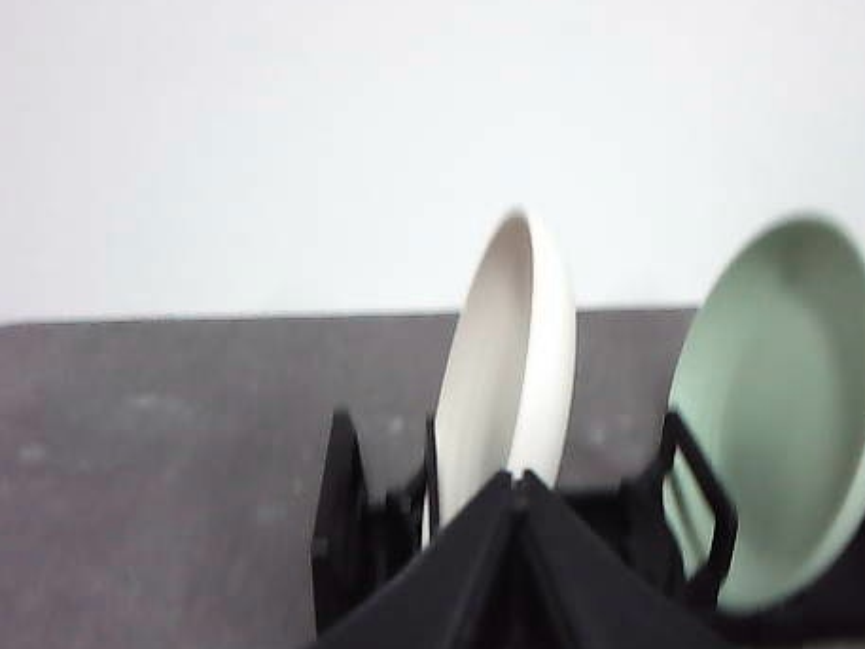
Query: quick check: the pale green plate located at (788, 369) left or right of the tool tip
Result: right
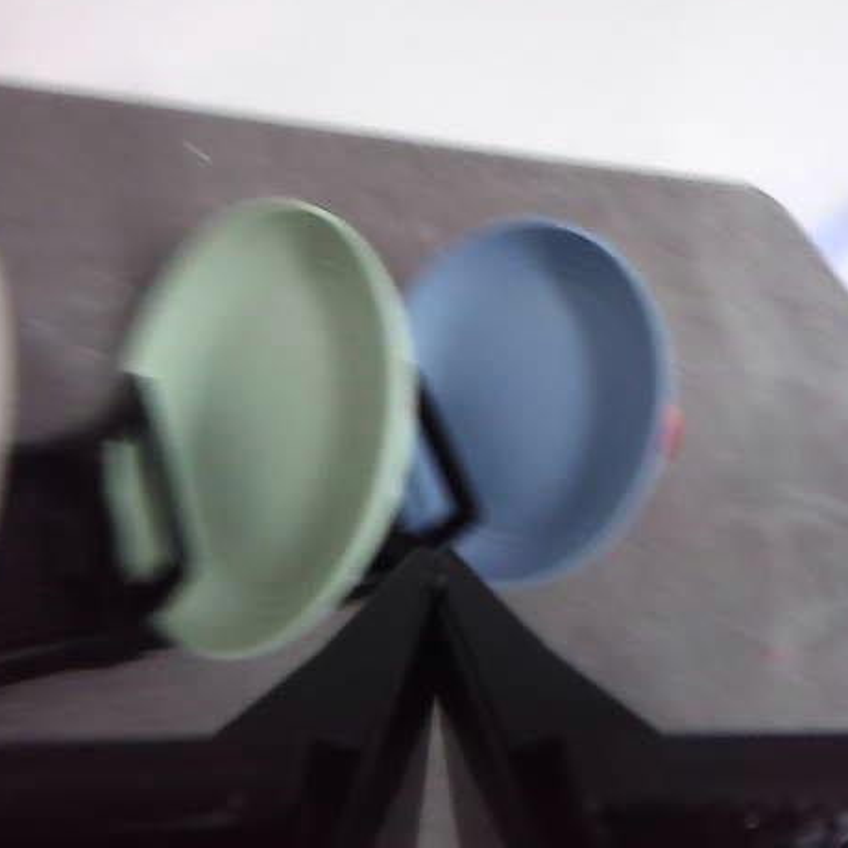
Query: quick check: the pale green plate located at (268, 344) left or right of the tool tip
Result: left
